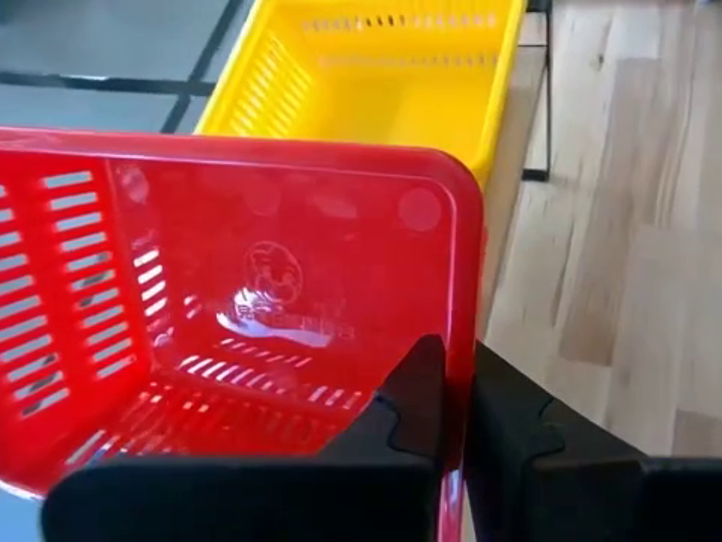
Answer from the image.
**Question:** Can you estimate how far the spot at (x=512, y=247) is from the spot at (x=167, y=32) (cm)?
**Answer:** 227.0 centimeters

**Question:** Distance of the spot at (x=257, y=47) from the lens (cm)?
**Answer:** 29.4 centimeters

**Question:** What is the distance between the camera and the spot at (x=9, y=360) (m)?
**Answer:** 0.161 meters

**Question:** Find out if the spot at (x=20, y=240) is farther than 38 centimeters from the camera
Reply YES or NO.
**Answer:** NO

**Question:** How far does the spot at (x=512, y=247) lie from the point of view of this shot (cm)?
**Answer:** 40.4 centimeters

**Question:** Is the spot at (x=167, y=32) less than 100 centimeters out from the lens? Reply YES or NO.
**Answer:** NO

